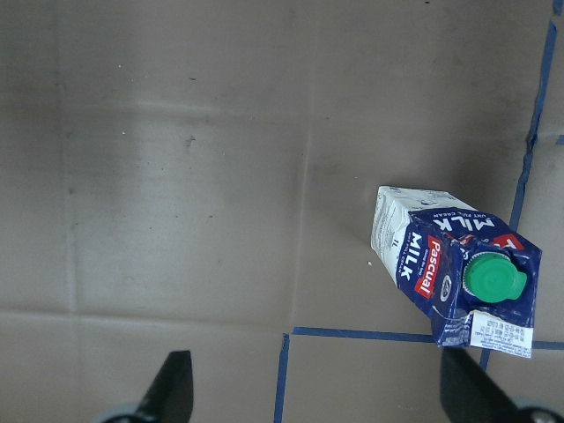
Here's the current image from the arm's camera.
[request] Point (x=392, y=47) from point (x=77, y=244), distance? Answer in millimeters. Reply in plain English.
[reply] Somewhere around 385 mm.
[request] In the actual world, point (x=448, y=193) is how far from point (x=515, y=77)? Answer in millimeters. Reply in plain English.
[reply] 130 mm or so.
[request] How far off is point (x=74, y=183) from whoever took this picture? Answer in millimeters. Reply in plain English.
[reply] I'd say 427 mm.
[request] What's the 3D distance point (x=74, y=183) to point (x=148, y=219)? Answer in millimeters. Reply in plain English.
[reply] Somewhere around 84 mm.
[request] Can you tell how far point (x=515, y=77) is from the camera? Answer in millimeters. Reply in plain English.
[reply] Looks like 404 mm.
[request] Tell me how far into the scene point (x=247, y=58) sits, measured from the camera. Answer in millimeters. Reply in plain English.
[reply] Somewhere near 398 mm.
[request] camera to point (x=148, y=219) distance pls
Answer in millimeters. Reply in plain English.
[reply] About 437 mm from the camera.
